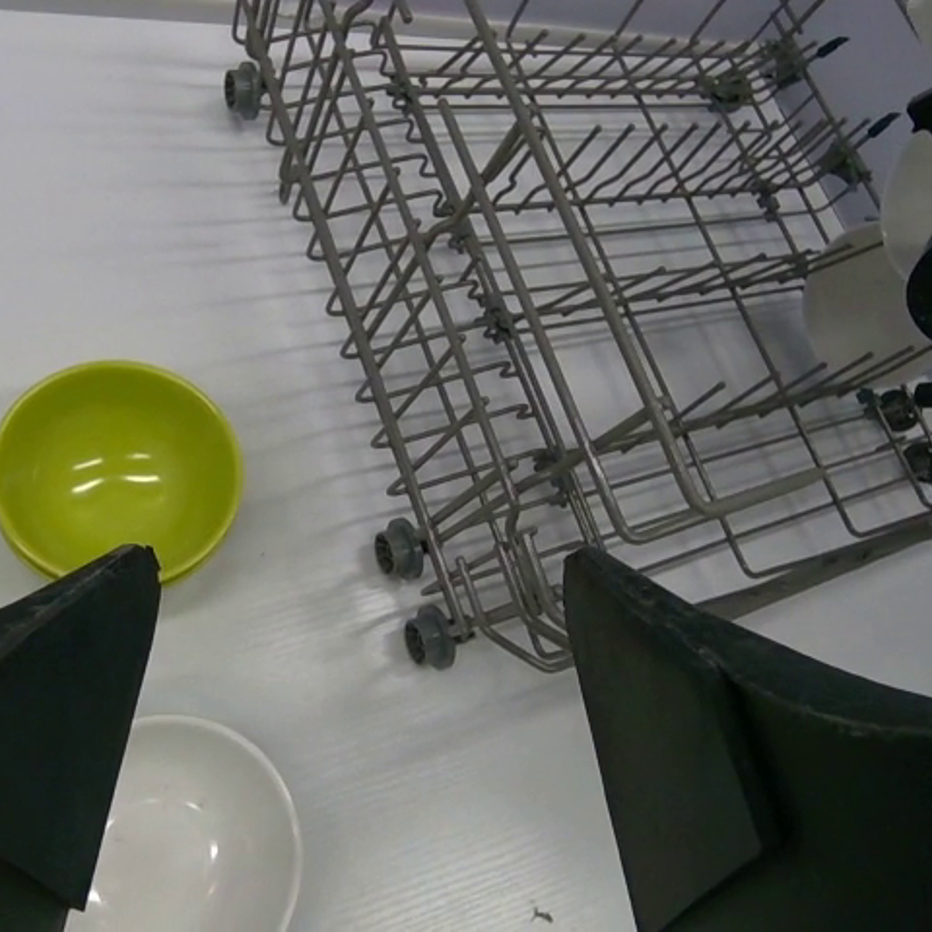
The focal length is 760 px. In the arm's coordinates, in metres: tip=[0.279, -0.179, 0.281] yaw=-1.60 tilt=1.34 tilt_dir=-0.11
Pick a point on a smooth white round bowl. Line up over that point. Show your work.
Smooth white round bowl: at (923, 179)
Spot straight below the gripper: (211, 725)
Gap right in the image ≈ 0.279 m
Gap up in the image ≈ 0.224 m
Image right, in the arm's axes = (cos(yaw), sin(yaw)) = (cos(-1.60), sin(-1.60)) = (-0.029, -1.000)
Image up, in the arm's axes = (-sin(yaw), cos(yaw)) = (1.000, -0.029)
Move = gap right × image right + gap up × image up = 0.279 × (-0.029, -1.000) + 0.224 × (1.000, -0.029) = (0.216, -0.285) m
Target = tip + move = (0.279, -0.179) + (0.216, -0.285) = (0.495, -0.464) m
Distance to move = √(0.216² + (-0.285)²) = 0.358 m
Lined up to begin with (within 0.02 m)? 0.358 ≥ 0.02, so no
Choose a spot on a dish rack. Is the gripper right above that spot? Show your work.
Dish rack: at (573, 228)
Spot straight below the gripper: (211, 725)
Gap right in the image ≈ 0.081 m
Gap up in the image ≈ 0.135 m
Image right, in the arm's axes = (cos(yaw), sin(yaw)) = (cos(-1.60), sin(-1.60)) = (-0.029, -1.000)
Image up, in the arm's axes = (-sin(yaw), cos(yaw)) = (1.000, -0.029)
Move = gap right × image right + gap up × image up = 0.081 × (-0.029, -1.000) + 0.135 × (1.000, -0.029) = (0.133, -0.085) m
Target = tip + move = (0.279, -0.179) + (0.133, -0.085) = (0.412, -0.264) m
Distance to move = √(0.133² + (-0.085)²) = 0.158 m
Lined up (within 0.02 m)? 0.158 ≥ 0.02, so no
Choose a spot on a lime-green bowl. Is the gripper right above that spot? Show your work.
Lime-green bowl: at (111, 455)
Spot straight below the gripper: (211, 725)
Gap right in the image ≈ -0.067 m
Gap up in the image ≈ 0.129 m
Image right, in the arm's axes = (cos(yaw), sin(yaw)) = (cos(-1.60), sin(-1.60)) = (-0.029, -1.000)
Image up, in the arm's axes = (-sin(yaw), cos(yaw)) = (1.000, -0.029)
Move = gap right × image right + gap up × image up = -0.067 × (-0.029, -1.000) + 0.129 × (1.000, -0.029) = (0.131, 0.063) m
Target = tip + move = (0.279, -0.179) + (0.131, 0.063) = (0.410, -0.116) m
Distance to move = √(0.131² + 0.063²) = 0.145 m
Lined up (within 0.02 m)? 0.145 ≥ 0.02, so no
